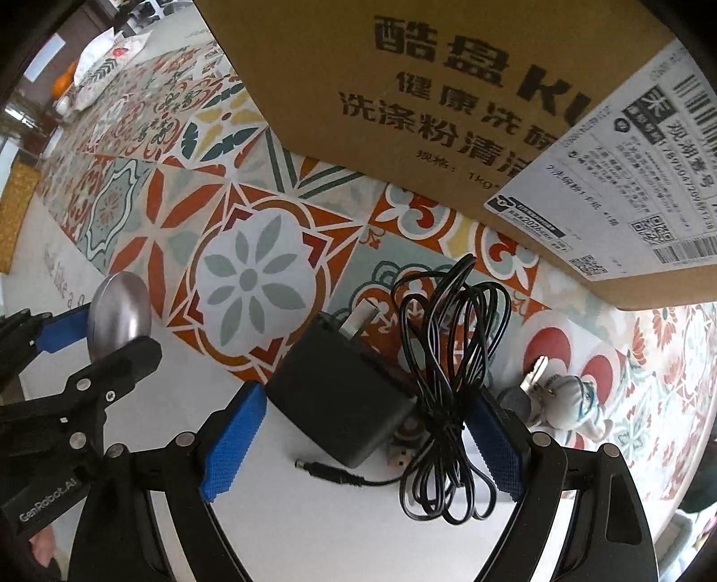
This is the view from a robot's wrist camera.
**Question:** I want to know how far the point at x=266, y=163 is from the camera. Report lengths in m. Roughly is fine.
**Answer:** 0.14 m

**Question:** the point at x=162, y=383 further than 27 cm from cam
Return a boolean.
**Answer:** False

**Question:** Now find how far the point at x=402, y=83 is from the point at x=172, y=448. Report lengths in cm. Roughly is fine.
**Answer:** 13 cm

